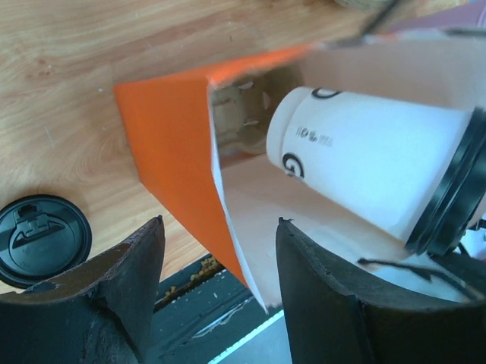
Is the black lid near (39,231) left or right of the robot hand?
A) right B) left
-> B) left
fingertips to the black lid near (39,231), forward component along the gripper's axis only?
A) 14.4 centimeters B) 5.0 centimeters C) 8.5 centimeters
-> C) 8.5 centimeters
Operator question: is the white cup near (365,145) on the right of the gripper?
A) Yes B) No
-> A) Yes
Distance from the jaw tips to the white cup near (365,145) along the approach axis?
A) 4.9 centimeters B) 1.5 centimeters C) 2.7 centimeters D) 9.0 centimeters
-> A) 4.9 centimeters
